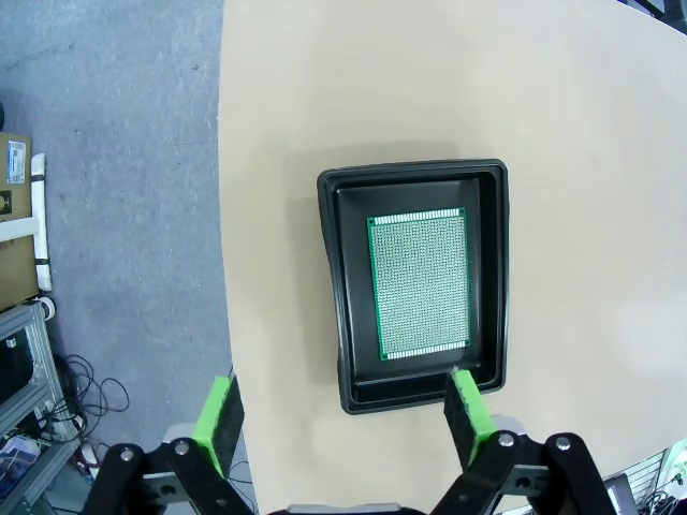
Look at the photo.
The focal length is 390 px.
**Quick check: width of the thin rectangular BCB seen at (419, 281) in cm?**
It's about 8.0 centimetres across.

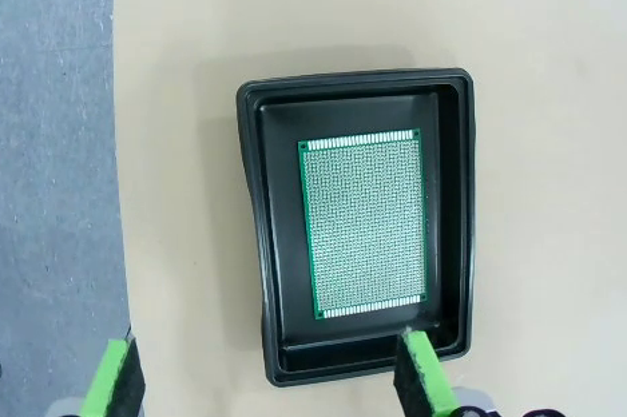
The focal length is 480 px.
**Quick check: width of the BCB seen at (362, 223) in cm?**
It's about 8.1 centimetres across.

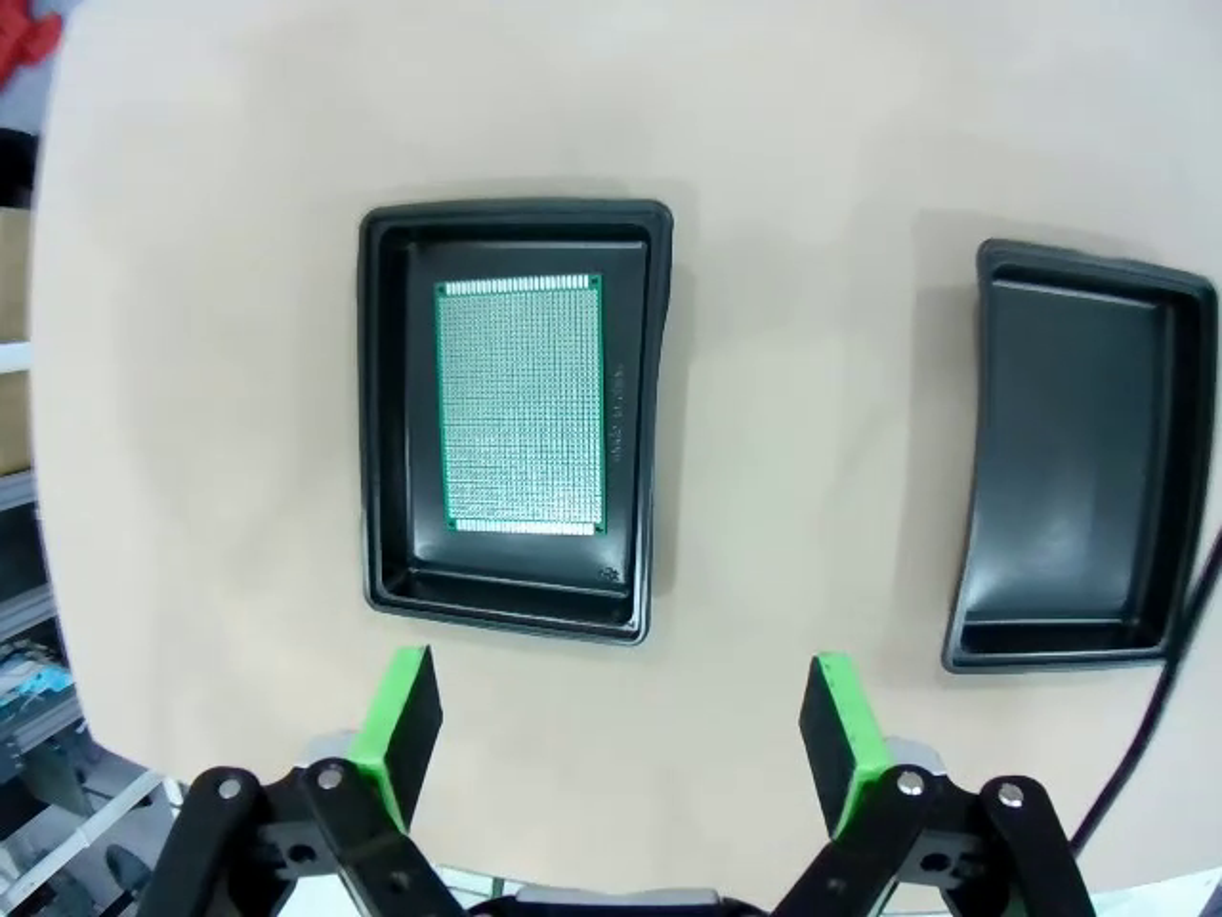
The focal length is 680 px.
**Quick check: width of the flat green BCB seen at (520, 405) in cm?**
It's about 7.9 centimetres across.

